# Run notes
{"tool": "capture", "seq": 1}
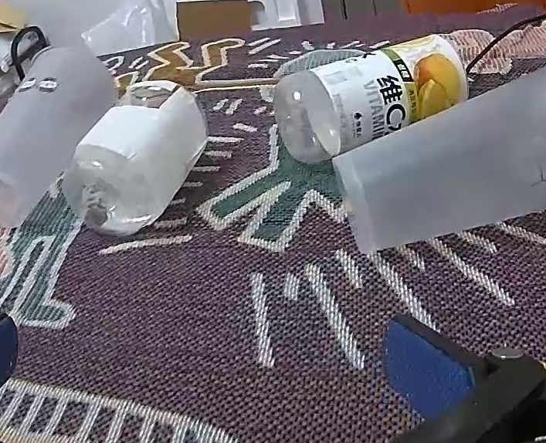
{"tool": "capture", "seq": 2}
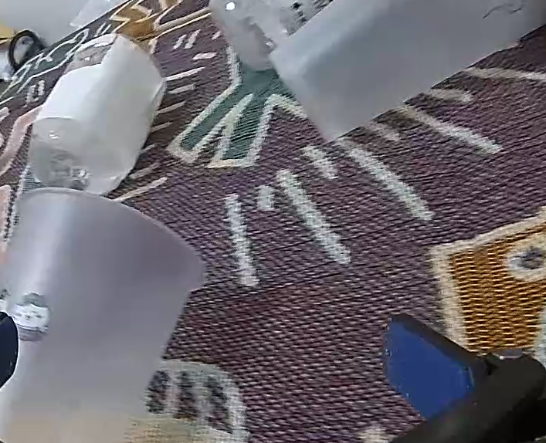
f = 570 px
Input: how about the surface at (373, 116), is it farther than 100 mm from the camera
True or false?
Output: True
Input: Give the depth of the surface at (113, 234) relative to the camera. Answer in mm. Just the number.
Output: 208
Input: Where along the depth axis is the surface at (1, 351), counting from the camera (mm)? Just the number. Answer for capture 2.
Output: 118
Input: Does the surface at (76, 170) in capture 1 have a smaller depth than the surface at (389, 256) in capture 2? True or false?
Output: False
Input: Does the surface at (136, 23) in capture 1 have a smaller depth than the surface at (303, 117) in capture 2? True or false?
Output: False
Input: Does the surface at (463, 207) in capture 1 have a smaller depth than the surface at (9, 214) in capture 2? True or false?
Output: True
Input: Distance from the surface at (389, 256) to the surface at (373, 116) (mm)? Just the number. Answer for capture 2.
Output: 79
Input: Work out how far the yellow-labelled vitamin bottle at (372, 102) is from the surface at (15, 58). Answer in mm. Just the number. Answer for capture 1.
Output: 1728
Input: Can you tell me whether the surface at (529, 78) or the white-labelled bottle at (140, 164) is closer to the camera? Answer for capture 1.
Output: surface at (529, 78)
